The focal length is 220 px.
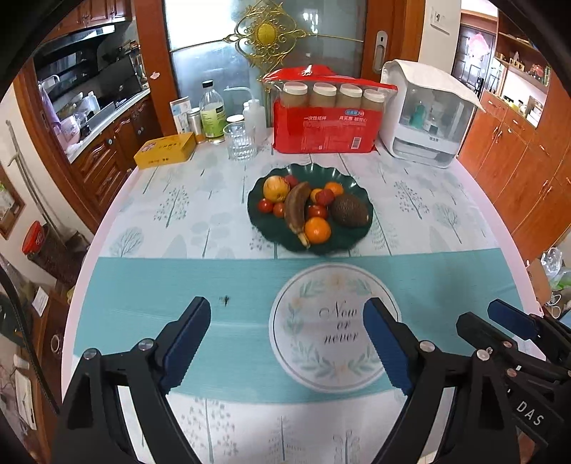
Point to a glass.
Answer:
[240, 140]

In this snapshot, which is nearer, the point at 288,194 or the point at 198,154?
the point at 288,194

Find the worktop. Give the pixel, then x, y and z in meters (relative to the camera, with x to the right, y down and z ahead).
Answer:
[428, 285], at (0.260, 0.079, 0.328)

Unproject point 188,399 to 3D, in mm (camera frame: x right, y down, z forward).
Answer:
(-134, 221, 227)

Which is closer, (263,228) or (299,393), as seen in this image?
(299,393)

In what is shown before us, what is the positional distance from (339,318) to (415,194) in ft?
1.23

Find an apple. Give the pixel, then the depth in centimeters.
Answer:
(276, 189), 39.7 centimeters

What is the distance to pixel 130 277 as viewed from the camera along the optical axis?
1.113ft

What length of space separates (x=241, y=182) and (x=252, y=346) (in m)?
0.35

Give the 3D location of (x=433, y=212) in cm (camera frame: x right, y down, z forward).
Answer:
(35.3, -6.9, 43.1)

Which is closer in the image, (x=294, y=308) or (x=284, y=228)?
(x=294, y=308)

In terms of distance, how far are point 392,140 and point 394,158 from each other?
6.2 cm

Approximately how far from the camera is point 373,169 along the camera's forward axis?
521mm

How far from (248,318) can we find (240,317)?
13 mm

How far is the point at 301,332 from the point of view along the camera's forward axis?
0.29 m

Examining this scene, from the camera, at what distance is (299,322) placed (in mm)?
302

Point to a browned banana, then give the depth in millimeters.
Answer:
[297, 209], 365 millimeters

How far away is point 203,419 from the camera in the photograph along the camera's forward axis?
0.696ft

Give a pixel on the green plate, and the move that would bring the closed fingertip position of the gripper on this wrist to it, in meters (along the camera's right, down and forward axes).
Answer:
[343, 242], offset (0.100, -0.033, 0.232)

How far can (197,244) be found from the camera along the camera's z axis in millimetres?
383

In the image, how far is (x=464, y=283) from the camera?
323 millimetres

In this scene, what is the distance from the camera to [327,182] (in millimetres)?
463

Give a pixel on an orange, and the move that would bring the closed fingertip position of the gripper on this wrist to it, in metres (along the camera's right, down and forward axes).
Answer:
[317, 230], offset (0.054, -0.053, 0.225)
